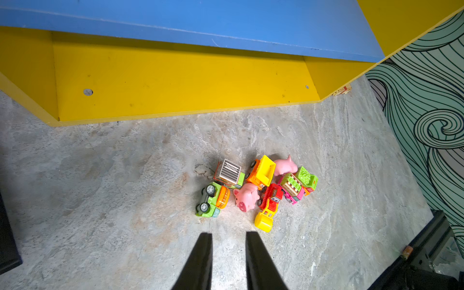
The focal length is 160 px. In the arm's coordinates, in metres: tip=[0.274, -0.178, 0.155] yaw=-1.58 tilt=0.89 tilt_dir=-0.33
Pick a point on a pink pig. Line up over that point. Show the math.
Pink pig: at (247, 195)
Going straight down, the gripper lands at: (189, 224)
Error right in the picture ≈ 0.074 m
Error up in the picture ≈ 0.036 m
Picture right, in the arm's axes = (cos(yaw), sin(yaw)) = (cos(-1.58), sin(-1.58)) = (-0.009, -1.000)
Picture up, in the arm's axes = (-sin(yaw), cos(yaw)) = (1.000, -0.009)
Move = error right × picture right + error up × picture up = 0.074 × (-0.009, -1.000) + 0.036 × (1.000, -0.009) = (0.035, -0.074) m
Goal = tip + move = (0.274, -0.178) + (0.035, -0.074) = (0.309, -0.252) m
Distance to move = √(0.035² + (-0.074)²) = 0.082 m
Lined up before the move (within 0.02 m)? 0.082 ≥ 0.02, so no
